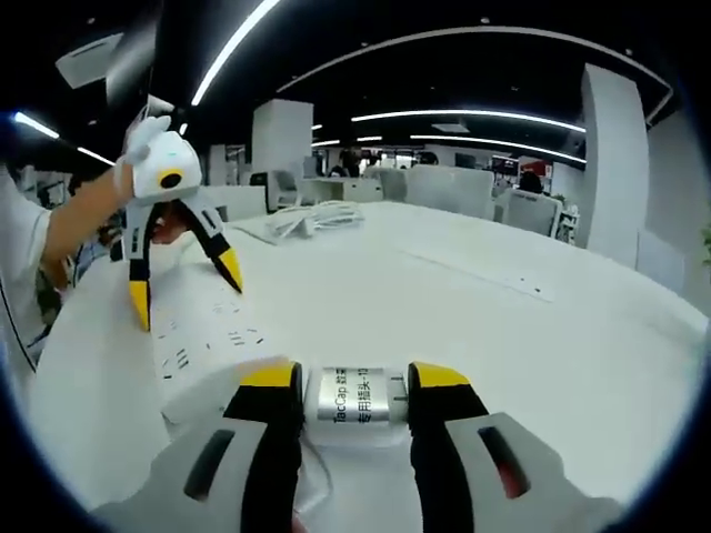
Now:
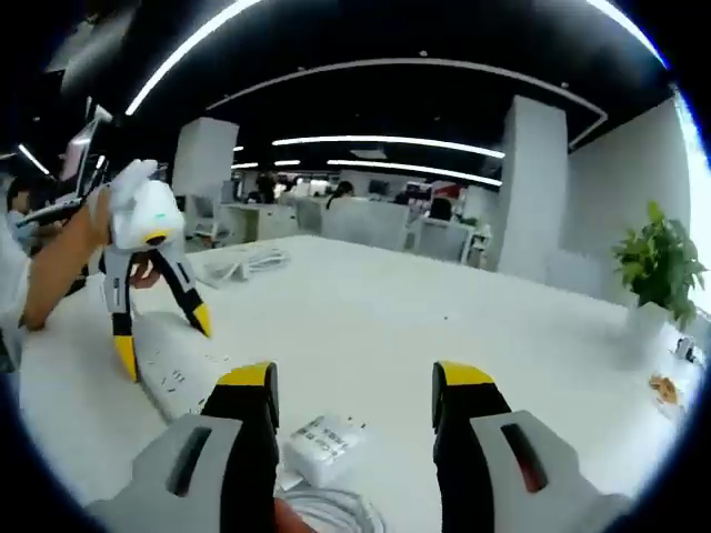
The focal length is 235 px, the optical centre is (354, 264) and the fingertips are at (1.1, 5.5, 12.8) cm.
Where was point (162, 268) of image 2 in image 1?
[186, 216]
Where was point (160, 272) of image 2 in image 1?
[185, 221]
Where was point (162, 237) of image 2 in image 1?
[176, 175]
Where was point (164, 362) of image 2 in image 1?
[182, 312]
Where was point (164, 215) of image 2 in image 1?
[177, 154]
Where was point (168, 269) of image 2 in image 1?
[191, 216]
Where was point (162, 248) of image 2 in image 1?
[186, 195]
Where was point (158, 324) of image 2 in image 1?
[187, 274]
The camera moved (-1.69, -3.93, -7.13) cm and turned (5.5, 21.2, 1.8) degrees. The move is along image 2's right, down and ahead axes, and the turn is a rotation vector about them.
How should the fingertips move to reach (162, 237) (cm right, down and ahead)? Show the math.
Same point in image 1: (176, 175)
Lens distortion: too large to triangulate
Depth: about 16.2 cm
Right of the camera: about -17.7 cm
Down from the camera: about -2.6 cm
From the fingertips = (right, down, depth) - fingertips = (-17.7, -2.6, 16.2) - (1.1, 5.5, 12.8) = (-18.8, -8.1, 3.4) cm
Would closing now pinch that exact spot? no
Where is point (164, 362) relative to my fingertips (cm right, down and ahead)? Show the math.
Same point in image 1: (182, 312)
Lens distortion: large, but it mostly cancels out here
Corrected for the turn = (182, 312) rotated by (-5.5, -21.2, -1.8) degrees = (-22, 378)
Shift in x = -22 - 164 = -186 px
Pixels from centre = -22 - 354 = -376 px
Depth = (focal length * move right - pixels from centre * move ahead) / shift = (235 * (-1.69) - (-376) * (-7.13)) / (-186) = (-397.15 - 2680.88) / (-186) = -3078.03 / (-186) = 16.5 cm
Right of the camera: about -19.3 cm
Down from the camera: about 9.9 cm
From the fingertips = (right, down, depth) - fingertips = (-19.3, 9.9, 16.5) - (1.1, 5.5, 12.8) = (-20.4, 4.4, 3.7) cm
Would closing now pinch that exact spot? no
